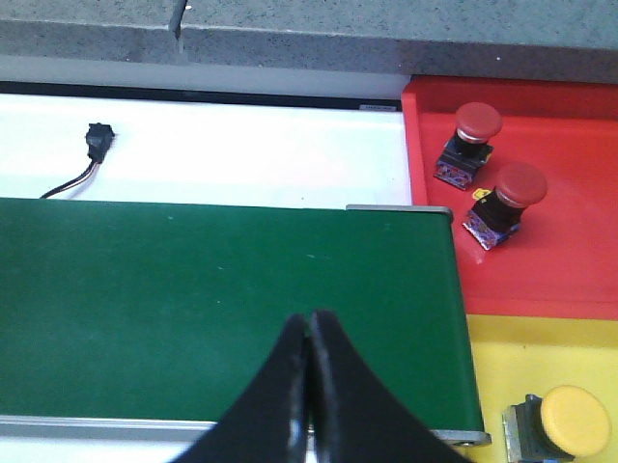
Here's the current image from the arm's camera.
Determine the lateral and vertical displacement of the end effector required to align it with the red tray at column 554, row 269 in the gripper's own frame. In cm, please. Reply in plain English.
To center the red tray at column 554, row 269 on the tool axis, the gripper moves 20.4 cm right and 10.9 cm down.
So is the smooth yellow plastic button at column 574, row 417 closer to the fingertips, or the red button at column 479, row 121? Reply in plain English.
From the fingertips, the nearer of the smooth yellow plastic button at column 574, row 417 and the red button at column 479, row 121 is the smooth yellow plastic button.
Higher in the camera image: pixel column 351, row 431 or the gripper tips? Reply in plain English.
The gripper tips are higher in the camera image.
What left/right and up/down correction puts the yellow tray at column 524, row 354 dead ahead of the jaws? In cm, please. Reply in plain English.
Aligning the claw with the yellow tray at column 524, row 354 in the gripper frame takes 16.1 cm right and 15.2 cm down.
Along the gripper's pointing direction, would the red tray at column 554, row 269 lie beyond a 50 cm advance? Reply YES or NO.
NO
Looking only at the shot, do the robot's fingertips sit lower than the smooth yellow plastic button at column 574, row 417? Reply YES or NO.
NO.
